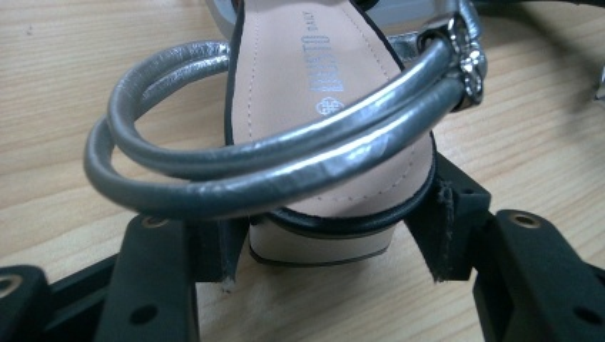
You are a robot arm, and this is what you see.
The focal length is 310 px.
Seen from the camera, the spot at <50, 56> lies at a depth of 0.146 m.
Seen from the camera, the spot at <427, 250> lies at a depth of 0.087 m.
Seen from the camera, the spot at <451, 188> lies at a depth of 0.075 m.
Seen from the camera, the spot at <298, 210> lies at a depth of 0.066 m.
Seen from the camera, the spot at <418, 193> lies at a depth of 0.071 m.
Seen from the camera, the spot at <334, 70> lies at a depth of 0.084 m.
